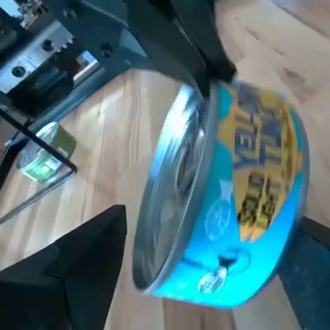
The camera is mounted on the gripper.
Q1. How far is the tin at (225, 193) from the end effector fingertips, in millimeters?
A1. 33 mm.

